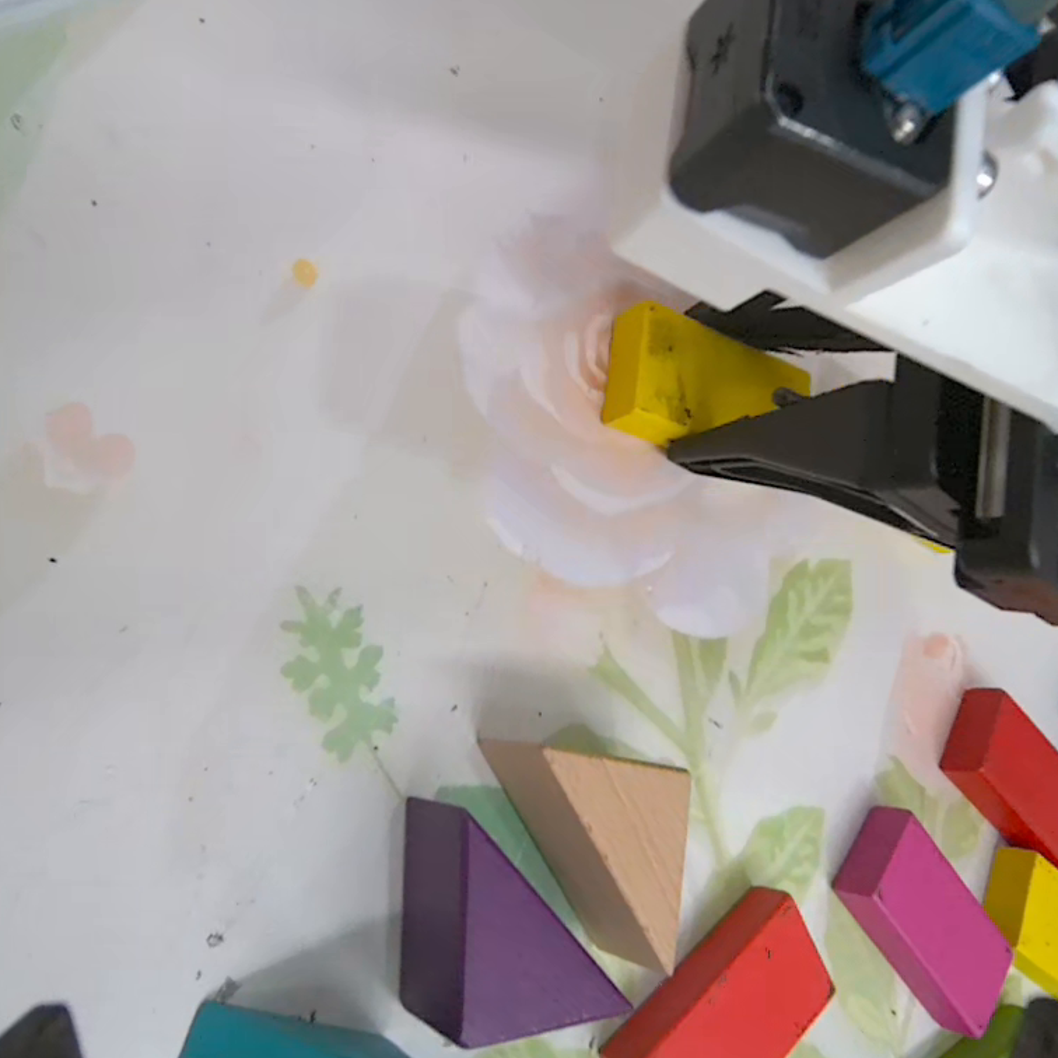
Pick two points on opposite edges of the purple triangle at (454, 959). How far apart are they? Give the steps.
True size ~ 3.6 cm
Edge pixels: (405, 1003), (535, 891)
Apparent size = sqrt((535 - 405)**2 + (1003 - 891)**2) = 172 px
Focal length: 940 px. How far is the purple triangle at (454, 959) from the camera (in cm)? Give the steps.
Distance from the camera = focal length * true size / apparent size = 940 * 3.6 / 172 = 19.7 cm
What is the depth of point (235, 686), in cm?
19.3
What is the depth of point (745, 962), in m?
0.234
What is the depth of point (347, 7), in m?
0.228
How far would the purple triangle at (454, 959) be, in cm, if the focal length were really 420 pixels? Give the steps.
Distance from the camera = focal length * true size / apparent size = 420 * 3.6 / 172 = 8.8 cm
